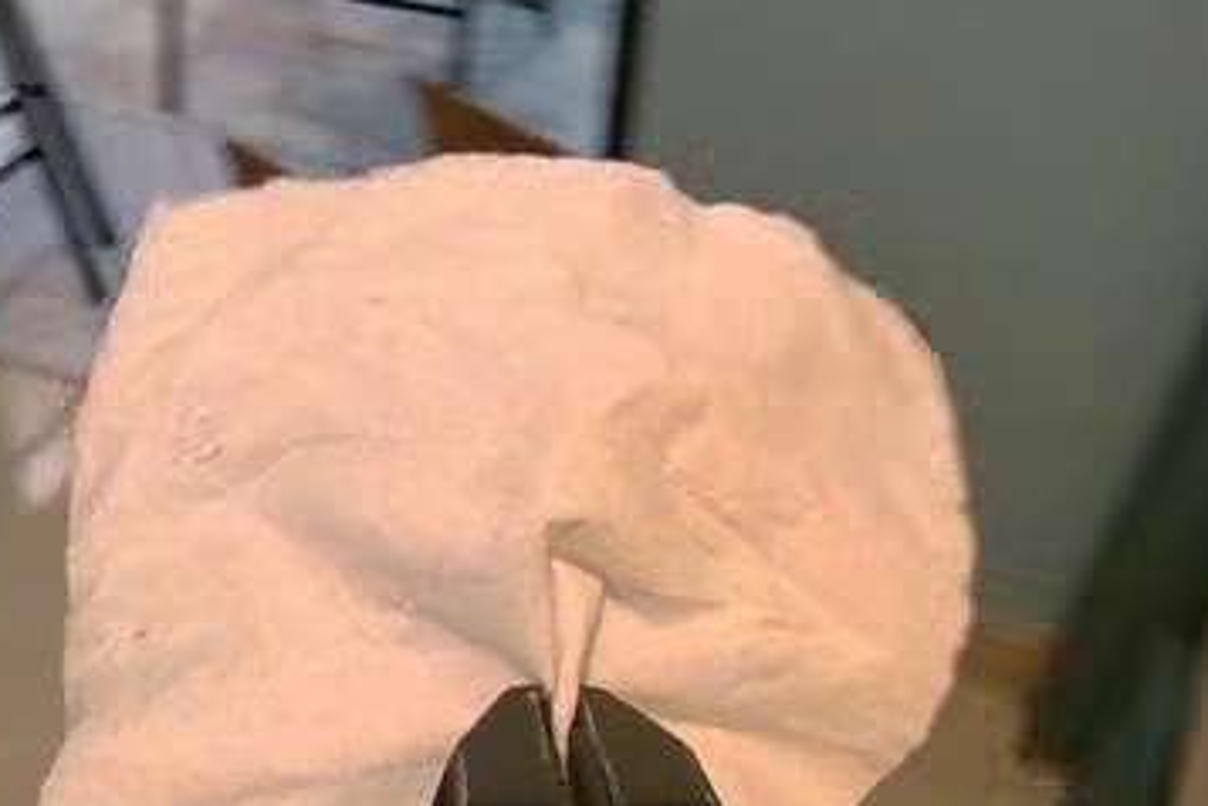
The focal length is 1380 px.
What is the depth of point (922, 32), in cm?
84.1
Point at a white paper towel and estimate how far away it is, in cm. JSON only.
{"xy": [455, 431], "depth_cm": 12.8}
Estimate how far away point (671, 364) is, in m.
0.132
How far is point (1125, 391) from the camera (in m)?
0.937
